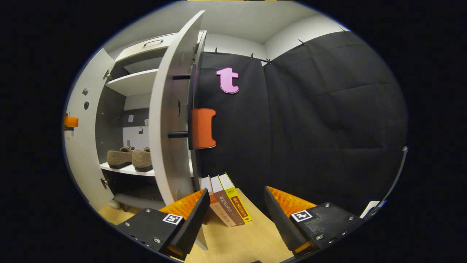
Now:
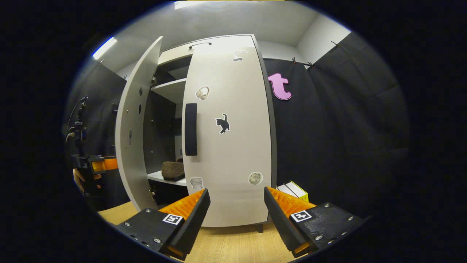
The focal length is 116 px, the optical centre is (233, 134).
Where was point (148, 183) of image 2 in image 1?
[101, 172]
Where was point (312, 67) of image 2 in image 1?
[269, 63]
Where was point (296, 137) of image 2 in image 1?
[238, 130]
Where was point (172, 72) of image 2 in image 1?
[127, 67]
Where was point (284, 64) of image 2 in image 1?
[239, 59]
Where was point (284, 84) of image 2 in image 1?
[233, 78]
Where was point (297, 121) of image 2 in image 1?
[240, 114]
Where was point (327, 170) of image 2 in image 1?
[274, 164]
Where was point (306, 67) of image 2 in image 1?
[263, 63]
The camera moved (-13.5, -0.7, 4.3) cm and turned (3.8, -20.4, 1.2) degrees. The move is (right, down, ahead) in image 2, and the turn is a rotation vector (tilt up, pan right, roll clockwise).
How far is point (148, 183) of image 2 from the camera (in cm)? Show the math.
Match in image 1: (101, 172)
Lens distortion: too large to triangulate
Depth ≈ 37.8 cm
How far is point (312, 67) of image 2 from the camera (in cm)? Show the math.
Match in image 1: (269, 63)
Lens distortion: too large to triangulate
Depth ≈ 88.2 cm
